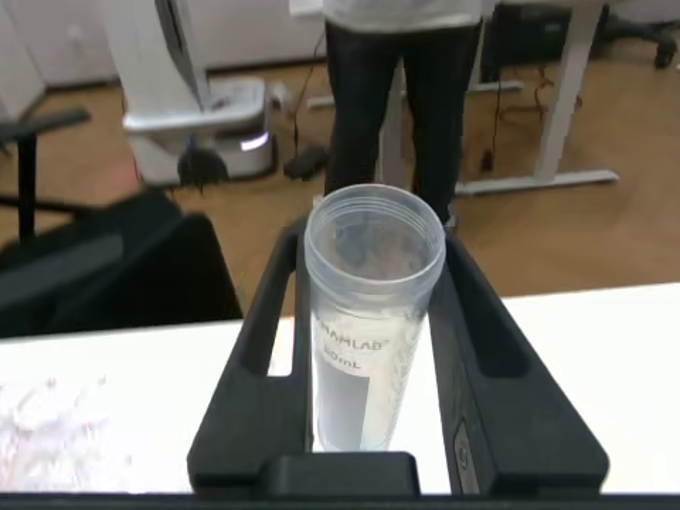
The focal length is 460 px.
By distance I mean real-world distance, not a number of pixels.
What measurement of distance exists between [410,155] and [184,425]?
1841 mm

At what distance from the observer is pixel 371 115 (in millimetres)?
1225

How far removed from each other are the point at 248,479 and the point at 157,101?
1.936m

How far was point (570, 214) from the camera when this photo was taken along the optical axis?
1.636 metres

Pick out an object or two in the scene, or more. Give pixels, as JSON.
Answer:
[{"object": "clear test tube", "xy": [364, 347]}]

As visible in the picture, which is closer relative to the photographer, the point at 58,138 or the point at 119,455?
the point at 119,455

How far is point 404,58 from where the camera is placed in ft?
3.818

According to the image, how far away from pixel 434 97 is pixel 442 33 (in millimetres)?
164

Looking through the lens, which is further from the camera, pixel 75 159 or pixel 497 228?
pixel 75 159

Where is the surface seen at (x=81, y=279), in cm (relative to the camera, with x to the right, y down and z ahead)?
(-32.4, 3.1, 56.2)

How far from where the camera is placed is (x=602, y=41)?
9.033 feet

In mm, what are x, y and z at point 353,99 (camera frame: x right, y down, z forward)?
(35, -404, 1192)

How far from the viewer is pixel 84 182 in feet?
6.745

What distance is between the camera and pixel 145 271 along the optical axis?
58.0cm

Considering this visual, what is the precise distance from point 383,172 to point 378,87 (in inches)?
20.17

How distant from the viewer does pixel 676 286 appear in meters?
0.423

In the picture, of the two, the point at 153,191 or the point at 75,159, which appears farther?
the point at 75,159

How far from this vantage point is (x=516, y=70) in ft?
8.779
